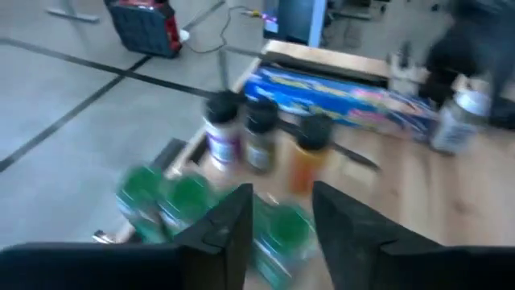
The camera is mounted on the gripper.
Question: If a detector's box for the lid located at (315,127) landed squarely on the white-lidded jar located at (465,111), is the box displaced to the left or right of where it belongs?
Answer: Right

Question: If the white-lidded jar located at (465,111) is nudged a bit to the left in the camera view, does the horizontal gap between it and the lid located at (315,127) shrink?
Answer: Yes

